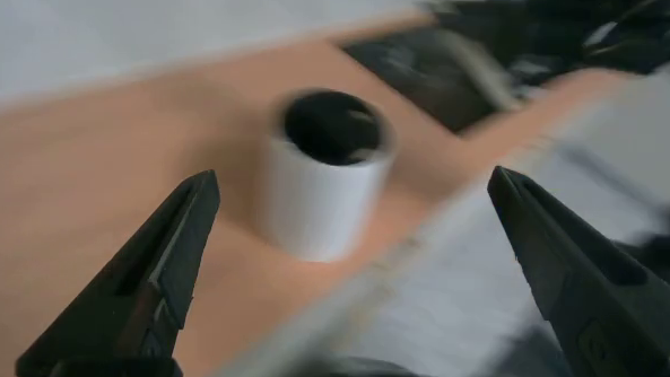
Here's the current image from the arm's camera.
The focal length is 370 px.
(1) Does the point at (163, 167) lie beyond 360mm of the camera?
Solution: Yes.
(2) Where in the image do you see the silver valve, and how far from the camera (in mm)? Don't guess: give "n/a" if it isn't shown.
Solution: n/a
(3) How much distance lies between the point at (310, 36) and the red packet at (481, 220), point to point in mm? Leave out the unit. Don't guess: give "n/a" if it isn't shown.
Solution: n/a
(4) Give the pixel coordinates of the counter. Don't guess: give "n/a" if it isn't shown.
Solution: (71, 183)
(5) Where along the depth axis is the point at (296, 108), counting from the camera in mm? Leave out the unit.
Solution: 421
